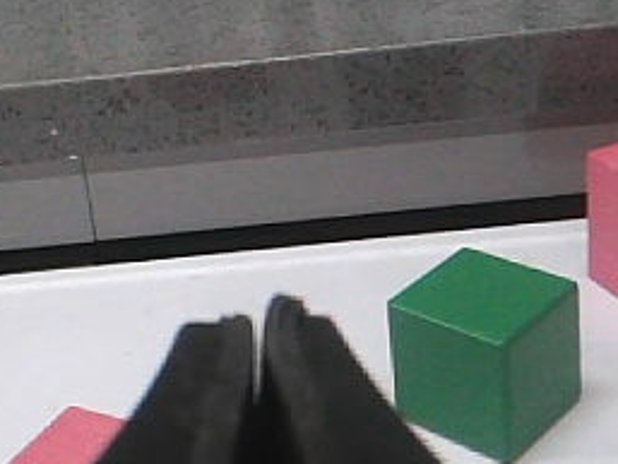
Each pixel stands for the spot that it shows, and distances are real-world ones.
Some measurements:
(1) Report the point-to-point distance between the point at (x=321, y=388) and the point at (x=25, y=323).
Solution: 44.7 cm
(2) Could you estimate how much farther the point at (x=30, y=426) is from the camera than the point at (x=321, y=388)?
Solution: 35.9 cm
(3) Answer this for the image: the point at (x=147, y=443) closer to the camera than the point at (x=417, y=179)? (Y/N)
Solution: Y
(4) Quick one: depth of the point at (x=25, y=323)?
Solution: 53.0 cm
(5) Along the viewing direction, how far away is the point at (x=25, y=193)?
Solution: 56.3 cm
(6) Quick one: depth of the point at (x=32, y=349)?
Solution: 51.0 cm
